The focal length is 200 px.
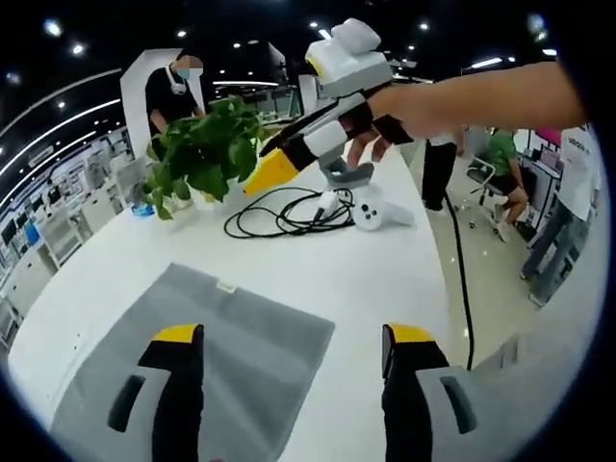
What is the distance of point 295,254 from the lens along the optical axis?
36.6 centimetres

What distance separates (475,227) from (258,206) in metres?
2.237

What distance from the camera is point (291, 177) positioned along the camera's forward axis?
0.161m

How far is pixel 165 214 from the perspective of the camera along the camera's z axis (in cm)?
45.0

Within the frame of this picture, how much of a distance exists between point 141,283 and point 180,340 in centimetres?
36.8

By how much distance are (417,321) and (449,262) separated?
4.993ft

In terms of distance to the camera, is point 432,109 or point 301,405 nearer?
point 432,109

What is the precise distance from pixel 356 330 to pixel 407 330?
0.155m

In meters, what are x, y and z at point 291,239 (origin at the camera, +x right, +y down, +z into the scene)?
(-0.020, 0.009, 0.404)

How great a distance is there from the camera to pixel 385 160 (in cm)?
81.2

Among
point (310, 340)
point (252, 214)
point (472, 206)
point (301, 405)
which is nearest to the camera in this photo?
point (301, 405)

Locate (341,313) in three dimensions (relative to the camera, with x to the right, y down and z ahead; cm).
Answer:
(5.4, 10.6, 25.8)

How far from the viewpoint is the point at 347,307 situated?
0.264 metres

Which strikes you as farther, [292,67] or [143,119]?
[143,119]

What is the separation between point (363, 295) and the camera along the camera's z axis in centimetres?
27.6

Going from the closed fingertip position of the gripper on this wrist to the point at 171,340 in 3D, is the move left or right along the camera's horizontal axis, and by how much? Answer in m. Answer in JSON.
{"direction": "left", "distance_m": 0.066}

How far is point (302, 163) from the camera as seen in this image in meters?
0.156

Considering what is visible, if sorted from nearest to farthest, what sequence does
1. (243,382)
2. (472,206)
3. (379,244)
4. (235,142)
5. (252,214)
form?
(243,382) < (379,244) < (235,142) < (252,214) < (472,206)

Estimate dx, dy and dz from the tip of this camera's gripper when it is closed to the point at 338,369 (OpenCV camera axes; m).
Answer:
(0.045, 0.102, 0.069)

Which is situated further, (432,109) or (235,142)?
(235,142)

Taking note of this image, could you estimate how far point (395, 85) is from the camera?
0.135 m

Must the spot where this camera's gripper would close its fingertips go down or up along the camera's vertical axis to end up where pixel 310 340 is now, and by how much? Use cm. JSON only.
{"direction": "down", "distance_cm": 8.0}

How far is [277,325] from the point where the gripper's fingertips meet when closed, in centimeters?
14.7

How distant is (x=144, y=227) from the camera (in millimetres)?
527

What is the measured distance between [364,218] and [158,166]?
51.0cm

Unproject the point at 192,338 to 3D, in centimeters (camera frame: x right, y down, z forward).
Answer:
(-5.7, 5.5, 8.7)

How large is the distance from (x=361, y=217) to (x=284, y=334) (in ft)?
0.887
